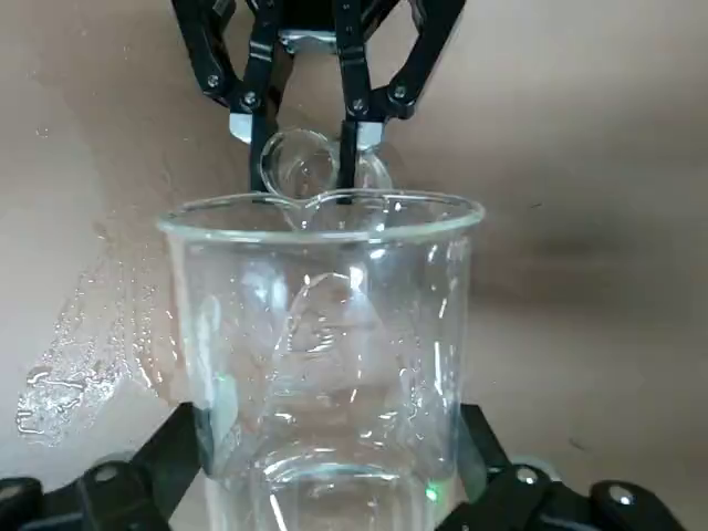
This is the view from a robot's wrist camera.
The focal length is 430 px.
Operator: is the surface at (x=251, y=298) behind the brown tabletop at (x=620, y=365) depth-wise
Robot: No
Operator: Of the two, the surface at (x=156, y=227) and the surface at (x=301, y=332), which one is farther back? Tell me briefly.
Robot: Probably the surface at (x=156, y=227).
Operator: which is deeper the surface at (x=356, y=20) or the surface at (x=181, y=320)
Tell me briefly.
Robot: It would be the surface at (x=181, y=320).
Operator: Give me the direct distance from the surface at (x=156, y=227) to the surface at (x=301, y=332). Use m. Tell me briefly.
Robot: Roughly 0.179 m.
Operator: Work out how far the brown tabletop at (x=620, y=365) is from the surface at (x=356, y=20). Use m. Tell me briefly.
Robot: My estimate is 0.337 m.
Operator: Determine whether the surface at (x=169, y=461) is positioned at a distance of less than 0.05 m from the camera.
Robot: No
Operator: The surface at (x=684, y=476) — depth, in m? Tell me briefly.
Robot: The camera is 0.363 m from the surface at (x=684, y=476).
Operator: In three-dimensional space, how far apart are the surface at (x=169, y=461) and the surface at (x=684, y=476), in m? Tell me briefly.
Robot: Best guess: 0.432 m.
